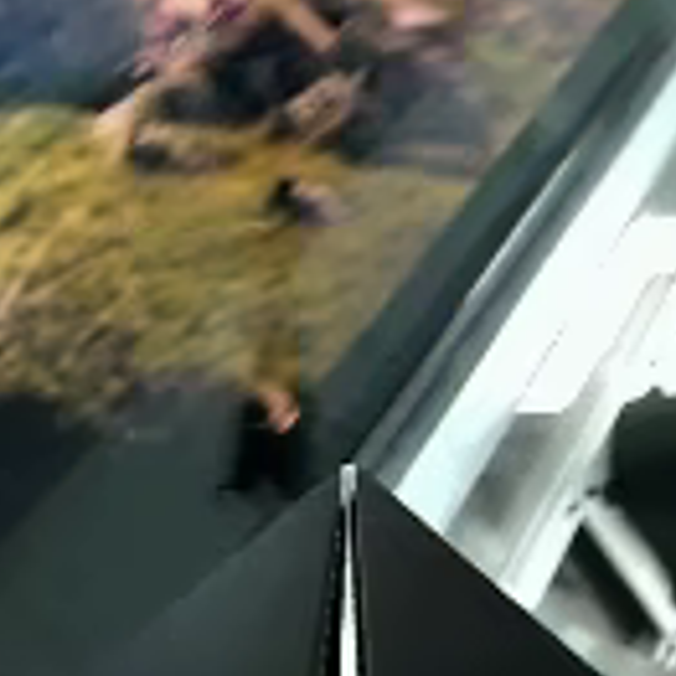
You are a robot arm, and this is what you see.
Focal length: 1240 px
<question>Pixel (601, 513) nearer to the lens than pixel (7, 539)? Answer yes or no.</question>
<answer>No.</answer>
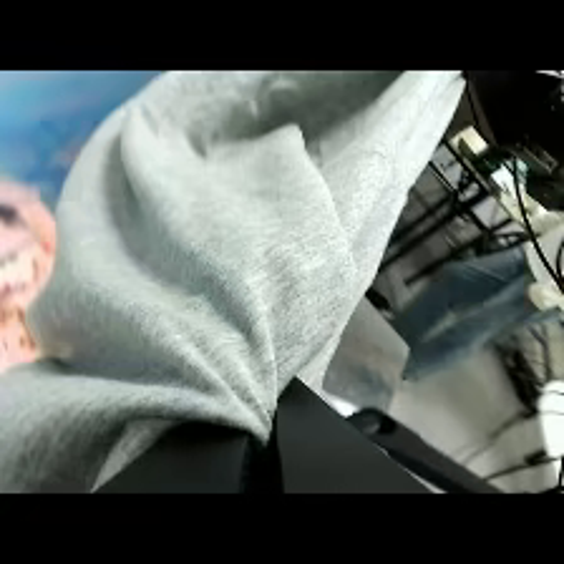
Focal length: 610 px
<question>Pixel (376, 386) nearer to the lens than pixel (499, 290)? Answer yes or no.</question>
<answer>Yes.</answer>
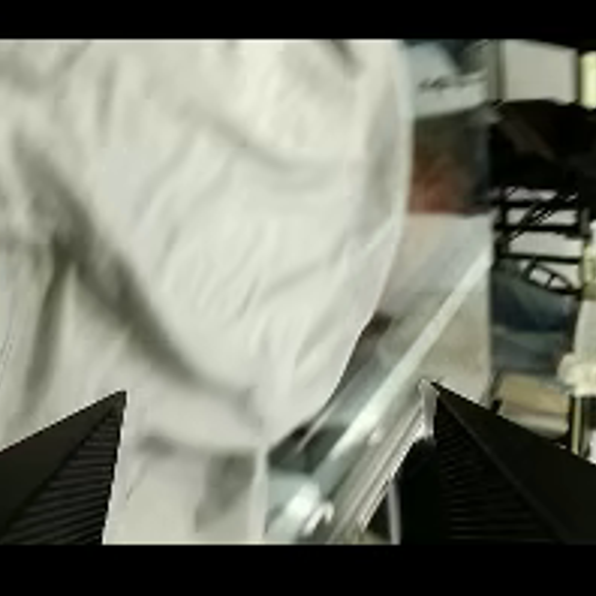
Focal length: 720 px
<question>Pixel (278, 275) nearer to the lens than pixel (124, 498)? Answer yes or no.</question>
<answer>No.</answer>
